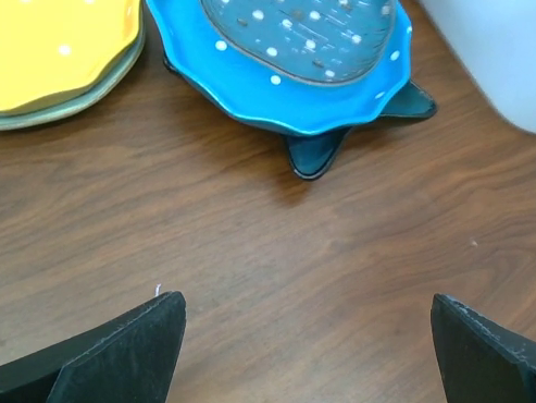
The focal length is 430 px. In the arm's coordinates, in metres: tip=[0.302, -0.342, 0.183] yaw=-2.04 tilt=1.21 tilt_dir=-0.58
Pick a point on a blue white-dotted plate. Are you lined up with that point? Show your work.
Blue white-dotted plate: pixel (300, 51)
Spot straight below the gripper: (252, 347)
Gap right in the image ≈ 0.016 m
Gap up in the image ≈ 0.211 m
Image right, in the arm's axes = (cos(yaw), sin(yaw)) = (cos(-2.04), sin(-2.04)) = (-0.452, -0.892)
Image up, in the arm's axes = (-sin(yaw), cos(yaw)) = (0.892, -0.452)
Move = gap right * image right + gap up * image up = 0.016 * (-0.452, -0.892) + 0.211 * (0.892, -0.452) = (0.181, -0.110) m
Target = tip + move = (0.302, -0.342) + (0.181, -0.110) = (0.483, -0.452) m
Length of the move = sqrt(0.181^2 + (-0.110)^2) = 0.212 m
Lined up (within 0.02 m)? 0.212 >= 0.02, so no
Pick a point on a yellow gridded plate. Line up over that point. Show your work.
Yellow gridded plate: pixel (54, 28)
Spot straight below the gripper: (252, 347)
Gap right in the image ≈ -0.154 m
Gap up in the image ≈ 0.208 m
Image right, in the arm's axes = (cos(yaw), sin(yaw)) = (cos(-2.04), sin(-2.04)) = (-0.452, -0.892)
Image up, in the arm's axes = (-sin(yaw), cos(yaw)) = (0.892, -0.452)
Move = gap right * image right + gap up * image up = -0.154 * (-0.452, -0.892) + 0.208 * (0.892, -0.452) = (0.255, 0.043) m
Target = tip + move = (0.302, -0.342) + (0.255, 0.043) = (0.557, -0.299) m
Length of the move = sqrt(0.255^2 + 0.043^2) = 0.259 m
Lined up before moving (within 0.02 m)? 0.259 >= 0.02, so no
